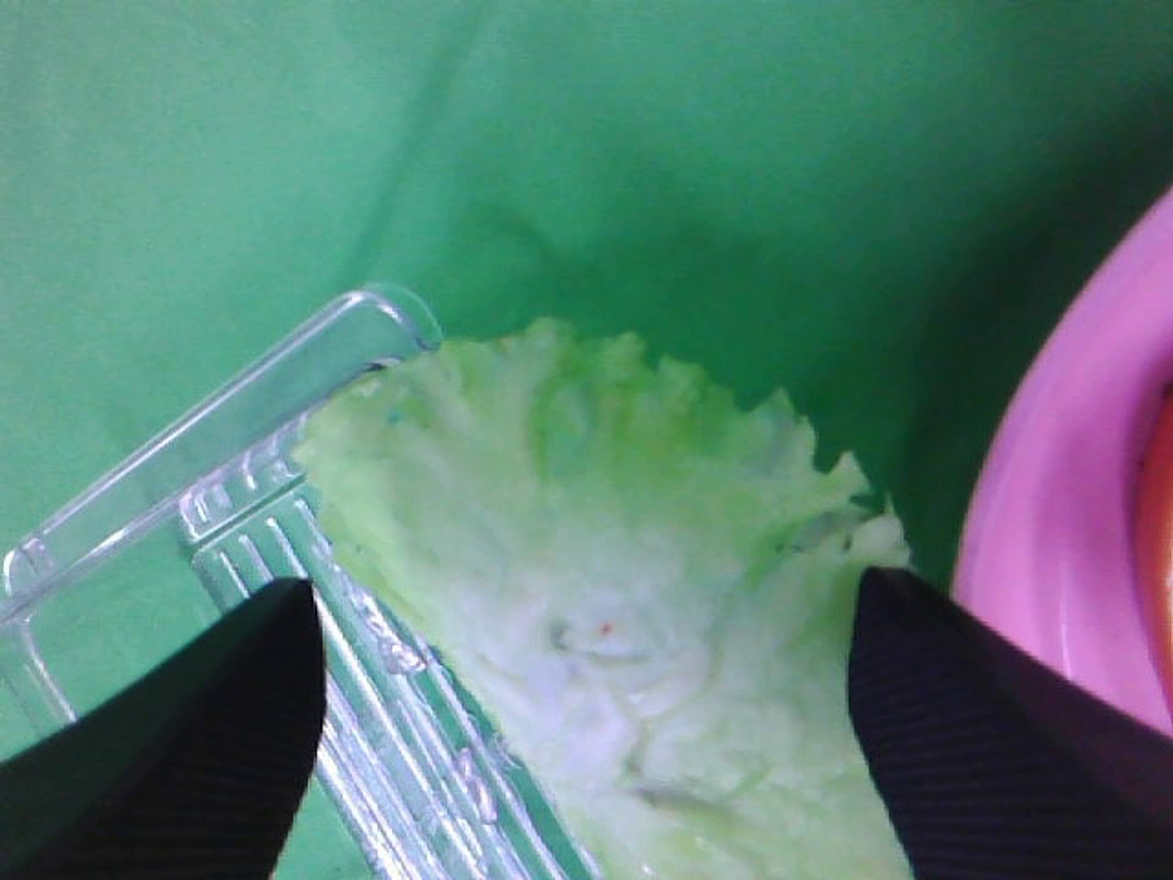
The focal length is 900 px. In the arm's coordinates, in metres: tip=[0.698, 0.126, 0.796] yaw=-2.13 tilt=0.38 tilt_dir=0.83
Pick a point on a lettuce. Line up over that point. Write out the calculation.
Lettuce: pixel (550, 477)
Spot straight below the gripper: (610, 598)
Offset right in the image ≈ -0.009 m
Offset up in the image ≈ 0.017 m
Image right, in the arm's axes = (cos(yaw), sin(yaw)) = (cos(-2.13), sin(-2.13)) = (-0.531, -0.848)
Image up, in the arm's axes = (-sin(yaw), cos(yaw)) = (0.848, -0.531)
Move = offset right * image right + offset up * image up = -0.009 * (-0.531, -0.848) + 0.017 * (0.848, -0.531) = (0.019, -0.001) m
Goal = tip + move = (0.698, 0.126) + (0.019, -0.001) = (0.717, 0.125) m
Distance to move = sqrt(0.019^2 + (-0.001)^2) = 0.019 m
Lined up to begin with (within 0.02 m)? 0.019 < 0.02, so yes
